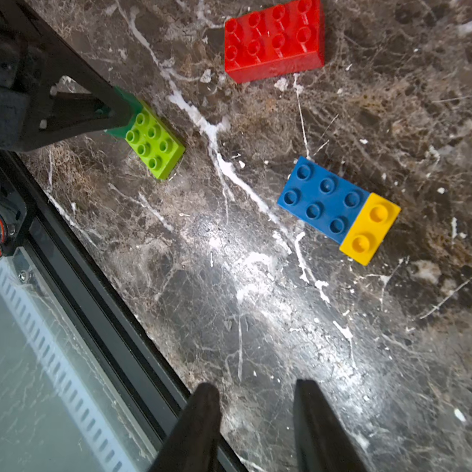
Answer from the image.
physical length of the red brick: 64 mm
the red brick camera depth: 177 mm
